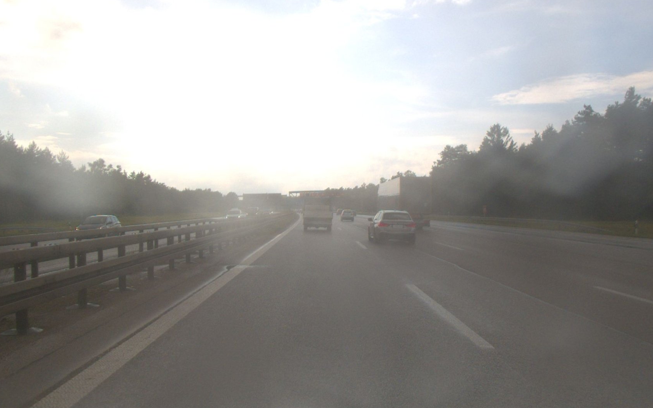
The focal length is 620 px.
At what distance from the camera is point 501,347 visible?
710cm

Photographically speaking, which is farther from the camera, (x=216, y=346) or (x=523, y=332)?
(x=523, y=332)

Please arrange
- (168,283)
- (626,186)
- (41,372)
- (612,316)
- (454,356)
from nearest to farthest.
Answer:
(41,372) → (454,356) → (612,316) → (168,283) → (626,186)

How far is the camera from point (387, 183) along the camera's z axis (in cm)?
4831

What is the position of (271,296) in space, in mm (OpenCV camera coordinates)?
(-959, 1543, 10936)

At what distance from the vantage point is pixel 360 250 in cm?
2611

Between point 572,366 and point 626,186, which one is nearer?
point 572,366

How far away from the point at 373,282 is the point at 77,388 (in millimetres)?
8656

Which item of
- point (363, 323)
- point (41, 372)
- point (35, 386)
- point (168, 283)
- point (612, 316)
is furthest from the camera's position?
point (168, 283)

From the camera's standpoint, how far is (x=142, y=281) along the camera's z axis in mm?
13376

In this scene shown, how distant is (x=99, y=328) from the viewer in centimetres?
821

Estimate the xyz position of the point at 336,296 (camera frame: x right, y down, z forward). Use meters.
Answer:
(0.18, 1.56, 11.02)

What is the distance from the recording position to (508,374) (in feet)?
19.2

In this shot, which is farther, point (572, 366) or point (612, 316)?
point (612, 316)

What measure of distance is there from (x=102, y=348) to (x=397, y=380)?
3180 millimetres

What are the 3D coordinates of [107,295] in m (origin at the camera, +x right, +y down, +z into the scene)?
(-3.93, 1.57, 11.21)

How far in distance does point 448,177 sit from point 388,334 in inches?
1628

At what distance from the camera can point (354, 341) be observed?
7.24 m

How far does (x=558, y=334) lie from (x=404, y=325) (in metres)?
1.91

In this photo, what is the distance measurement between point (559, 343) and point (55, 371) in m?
5.45

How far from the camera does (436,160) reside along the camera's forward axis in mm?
48090

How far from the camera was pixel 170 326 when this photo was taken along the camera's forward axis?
8.26m

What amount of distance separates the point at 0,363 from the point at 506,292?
340 inches
